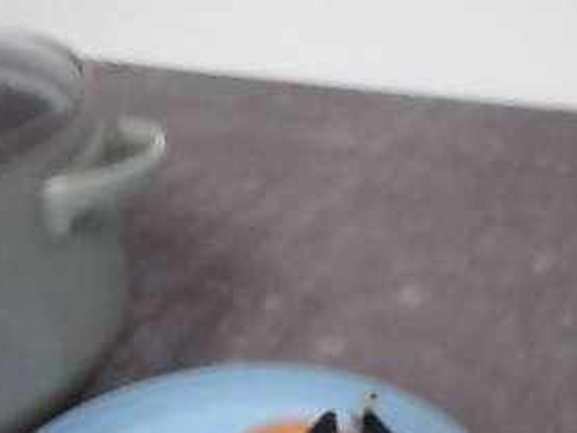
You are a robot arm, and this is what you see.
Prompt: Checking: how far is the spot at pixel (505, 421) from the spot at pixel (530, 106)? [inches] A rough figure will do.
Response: They're about 17 in apart.

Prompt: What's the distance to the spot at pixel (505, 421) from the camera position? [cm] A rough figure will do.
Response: About 41 cm.

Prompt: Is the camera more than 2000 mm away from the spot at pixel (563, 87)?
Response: no

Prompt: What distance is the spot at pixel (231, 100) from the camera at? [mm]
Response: It's about 829 mm away.

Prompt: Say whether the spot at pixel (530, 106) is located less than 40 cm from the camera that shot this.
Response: no

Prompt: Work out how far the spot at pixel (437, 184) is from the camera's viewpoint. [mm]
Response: About 647 mm from the camera.

